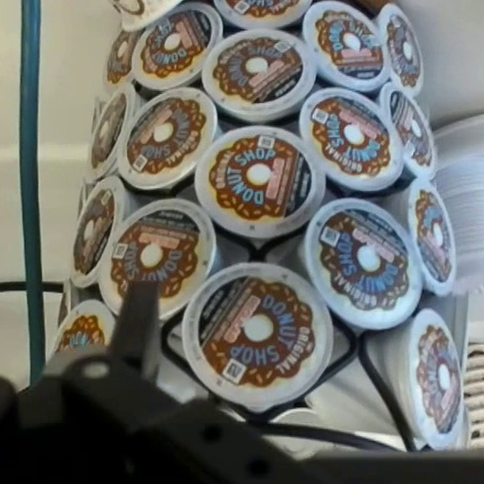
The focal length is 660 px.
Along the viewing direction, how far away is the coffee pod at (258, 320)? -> 22.1 cm
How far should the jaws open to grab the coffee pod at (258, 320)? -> 5.0 cm
